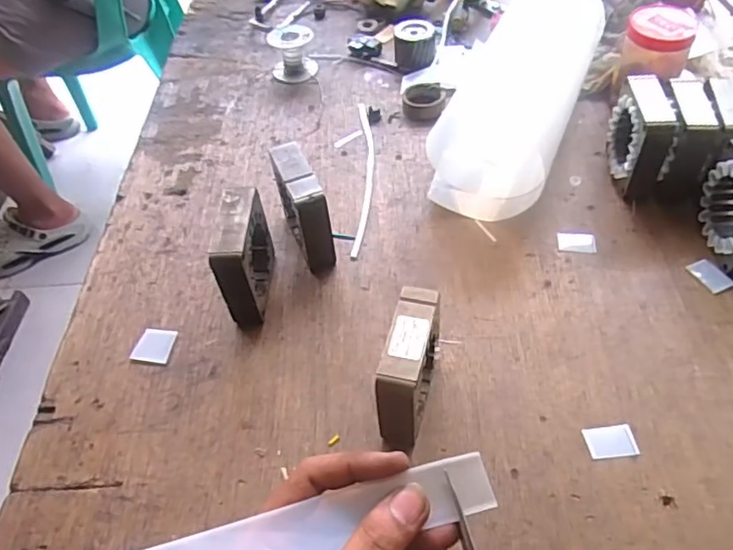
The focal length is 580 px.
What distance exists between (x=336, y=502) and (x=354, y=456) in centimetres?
3.1

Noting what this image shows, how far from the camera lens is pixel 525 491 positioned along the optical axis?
34.3cm

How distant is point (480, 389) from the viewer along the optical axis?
1.281ft

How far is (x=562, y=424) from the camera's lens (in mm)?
368

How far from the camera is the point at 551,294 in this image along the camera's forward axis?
43.8 centimetres

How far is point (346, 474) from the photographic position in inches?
11.04

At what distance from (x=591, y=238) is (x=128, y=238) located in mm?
391

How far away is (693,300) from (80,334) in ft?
1.503

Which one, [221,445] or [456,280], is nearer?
[221,445]

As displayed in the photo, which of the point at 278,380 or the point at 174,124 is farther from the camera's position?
the point at 174,124

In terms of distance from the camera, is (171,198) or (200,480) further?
(171,198)

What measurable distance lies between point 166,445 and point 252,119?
0.356 metres

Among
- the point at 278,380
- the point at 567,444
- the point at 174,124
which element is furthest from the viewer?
the point at 174,124

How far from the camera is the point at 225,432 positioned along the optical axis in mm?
385

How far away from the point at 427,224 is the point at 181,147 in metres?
0.266

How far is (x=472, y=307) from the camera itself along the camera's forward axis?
434 millimetres

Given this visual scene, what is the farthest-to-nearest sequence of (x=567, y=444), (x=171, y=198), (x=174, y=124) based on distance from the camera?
(x=174, y=124) > (x=171, y=198) > (x=567, y=444)

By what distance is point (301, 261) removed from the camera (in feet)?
1.571

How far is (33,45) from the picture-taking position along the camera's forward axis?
119.2cm

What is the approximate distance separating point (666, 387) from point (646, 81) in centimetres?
25.6

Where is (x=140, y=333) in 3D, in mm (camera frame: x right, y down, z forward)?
(-170, 45, 441)

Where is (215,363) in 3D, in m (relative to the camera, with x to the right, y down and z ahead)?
(-0.109, 0.064, 0.421)

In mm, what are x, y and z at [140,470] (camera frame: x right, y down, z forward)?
(-145, 126, 374)
